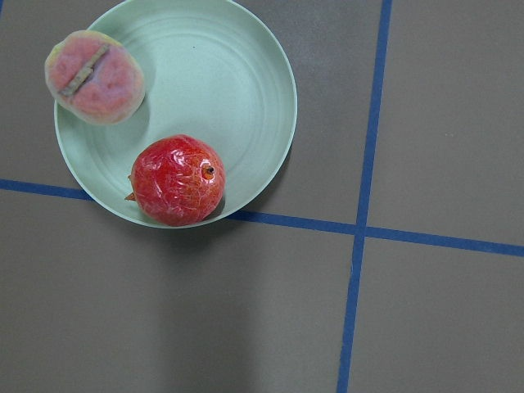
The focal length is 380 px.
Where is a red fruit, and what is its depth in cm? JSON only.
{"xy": [177, 178], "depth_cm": 30.5}
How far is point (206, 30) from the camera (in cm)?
38.4
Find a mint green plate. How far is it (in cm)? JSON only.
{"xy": [221, 88], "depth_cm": 38.4}
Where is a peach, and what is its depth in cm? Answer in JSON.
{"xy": [93, 77], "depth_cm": 31.6}
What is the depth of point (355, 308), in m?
0.371
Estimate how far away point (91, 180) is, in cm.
35.9
